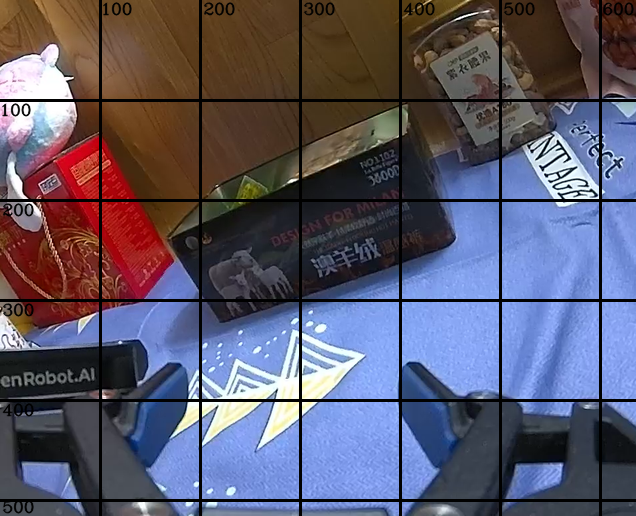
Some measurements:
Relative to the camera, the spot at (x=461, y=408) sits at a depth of 9.1 cm.
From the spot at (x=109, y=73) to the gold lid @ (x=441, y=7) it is 40.8 cm.
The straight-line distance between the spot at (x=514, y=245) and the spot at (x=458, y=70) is 19.3 cm.
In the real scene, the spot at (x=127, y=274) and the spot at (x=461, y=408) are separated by 52.6 cm, point to point.
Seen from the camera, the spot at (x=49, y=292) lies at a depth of 58.1 cm.
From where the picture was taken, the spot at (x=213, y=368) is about 34.7 cm away.
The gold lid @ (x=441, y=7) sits 38.5 cm from the camera.
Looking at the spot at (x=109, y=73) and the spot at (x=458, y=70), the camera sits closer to the spot at (x=458, y=70).
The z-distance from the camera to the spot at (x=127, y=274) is 55.2 cm.
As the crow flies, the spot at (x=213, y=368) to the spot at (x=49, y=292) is 36.4 cm.
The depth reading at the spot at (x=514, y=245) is 28.9 cm.
